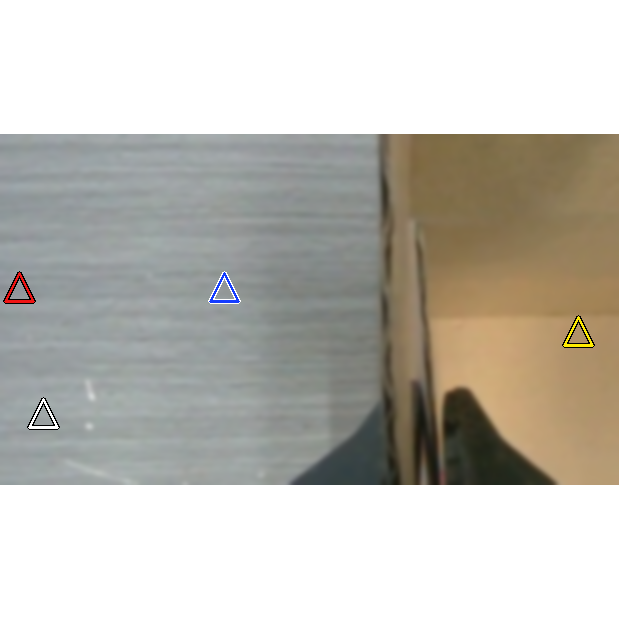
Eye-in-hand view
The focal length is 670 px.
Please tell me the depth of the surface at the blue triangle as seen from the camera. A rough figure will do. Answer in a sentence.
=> The image puts the surface at the blue triangle at a depth of 354 mm.
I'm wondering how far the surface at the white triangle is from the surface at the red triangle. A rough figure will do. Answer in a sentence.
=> A string stretched from the surface at the red triangle to the surface at the white triangle would measure 65 mm.
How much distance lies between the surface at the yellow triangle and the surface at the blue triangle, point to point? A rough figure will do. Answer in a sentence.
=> The segment joining the surface at the yellow triangle and the surface at the blue triangle has a length of 183 mm.
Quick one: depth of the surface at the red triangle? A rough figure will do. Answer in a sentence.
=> The distance from the camera to the surface at the red triangle is 366 mm.
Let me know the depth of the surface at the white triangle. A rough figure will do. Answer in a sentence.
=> The surface at the white triangle lies at roughly 354 mm from the camera.
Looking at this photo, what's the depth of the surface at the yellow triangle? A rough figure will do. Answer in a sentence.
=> The image puts the surface at the yellow triangle at a depth of 325 mm.
